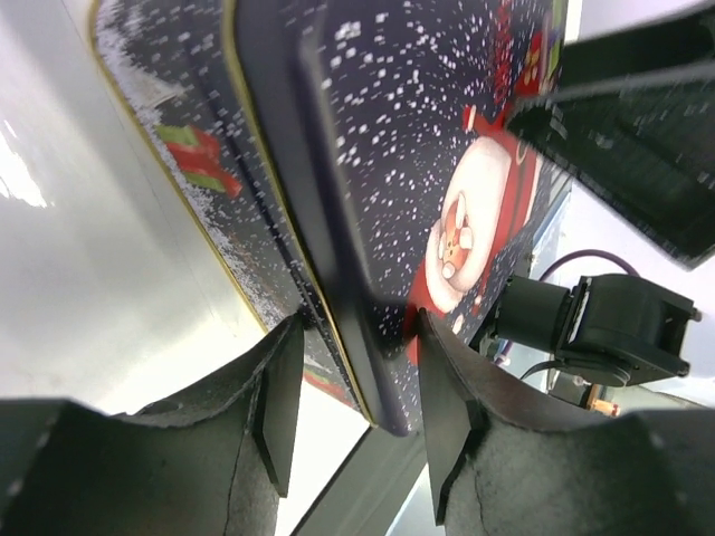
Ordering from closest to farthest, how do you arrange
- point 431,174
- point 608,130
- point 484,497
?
point 484,497 → point 431,174 → point 608,130

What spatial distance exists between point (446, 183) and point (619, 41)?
13.8 centimetres

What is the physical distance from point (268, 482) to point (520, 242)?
182 millimetres

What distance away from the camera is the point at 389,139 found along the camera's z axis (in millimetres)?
103

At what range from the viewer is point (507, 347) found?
1.590ft

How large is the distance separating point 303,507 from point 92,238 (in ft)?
0.614

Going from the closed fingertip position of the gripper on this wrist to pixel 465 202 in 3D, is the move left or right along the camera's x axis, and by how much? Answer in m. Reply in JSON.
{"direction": "right", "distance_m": 0.037}

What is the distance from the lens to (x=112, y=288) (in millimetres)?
125

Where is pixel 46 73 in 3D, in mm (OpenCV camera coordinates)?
(-74, -46, 101)

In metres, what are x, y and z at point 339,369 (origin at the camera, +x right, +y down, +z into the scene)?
(-0.008, 0.033, 0.145)

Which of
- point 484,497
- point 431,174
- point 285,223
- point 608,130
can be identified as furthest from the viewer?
point 608,130

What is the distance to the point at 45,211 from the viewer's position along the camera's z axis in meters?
0.107

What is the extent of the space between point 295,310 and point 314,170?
0.192 feet

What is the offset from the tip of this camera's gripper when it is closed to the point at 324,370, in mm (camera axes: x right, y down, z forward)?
(-12, 17, 7)

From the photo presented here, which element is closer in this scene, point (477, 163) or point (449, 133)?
point (449, 133)

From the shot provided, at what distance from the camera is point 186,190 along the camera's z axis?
125 millimetres

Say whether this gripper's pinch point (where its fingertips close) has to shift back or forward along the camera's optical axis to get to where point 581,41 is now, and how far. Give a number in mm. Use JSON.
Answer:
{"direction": "forward", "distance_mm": 56}

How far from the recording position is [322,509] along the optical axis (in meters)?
0.252

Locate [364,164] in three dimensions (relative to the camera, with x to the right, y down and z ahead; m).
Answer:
(0.000, -0.023, 0.098)

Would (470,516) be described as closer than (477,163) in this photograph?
Yes

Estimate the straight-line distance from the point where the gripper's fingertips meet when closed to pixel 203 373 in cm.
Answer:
6.1

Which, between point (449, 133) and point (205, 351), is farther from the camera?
point (205, 351)

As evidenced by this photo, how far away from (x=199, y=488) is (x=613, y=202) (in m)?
0.155

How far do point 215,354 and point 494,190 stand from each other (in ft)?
0.407

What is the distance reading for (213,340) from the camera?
0.160 m

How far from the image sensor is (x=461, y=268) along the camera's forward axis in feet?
0.547

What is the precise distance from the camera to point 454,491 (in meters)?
0.090
